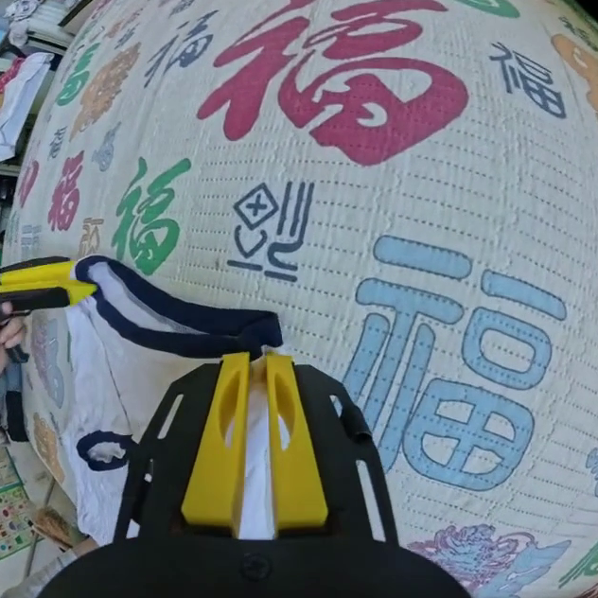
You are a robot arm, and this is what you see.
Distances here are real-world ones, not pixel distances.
Going straight from the spot at pixel column 79, row 190 to the spot at pixel column 91, row 343 covers 20.4 cm.
Straight-line distance, the spot at pixel column 131, row 323 to the spot at pixel column 291, row 167: 17.5 cm.
Between the spot at pixel column 152, row 446 and the spot at pixel column 469, row 238, the greater distance from the camera belongs to the spot at pixel column 469, row 238.
The range from the camera to the spot at pixel column 291, row 167 is 15.9 cm.
